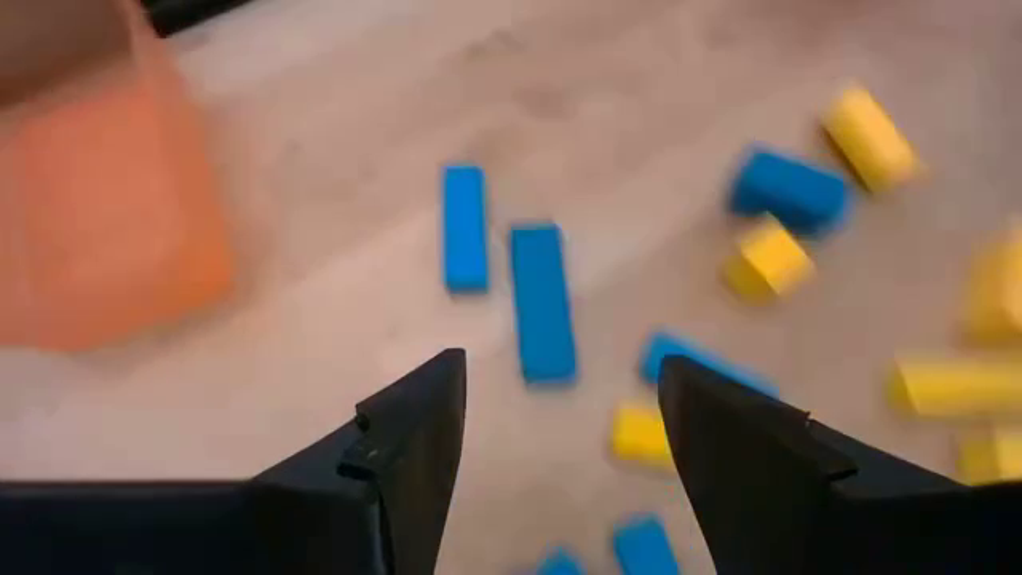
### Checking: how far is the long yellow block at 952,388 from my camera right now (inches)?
I'd estimate 11.1 inches.

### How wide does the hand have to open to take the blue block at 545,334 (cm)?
2.9 centimeters

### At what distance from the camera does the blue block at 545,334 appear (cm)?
The depth is 28.3 centimeters.

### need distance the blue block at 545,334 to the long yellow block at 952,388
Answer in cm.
Around 22.6 centimeters, point to point.

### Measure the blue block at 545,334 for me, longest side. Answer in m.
About 0.090 meters, I think.

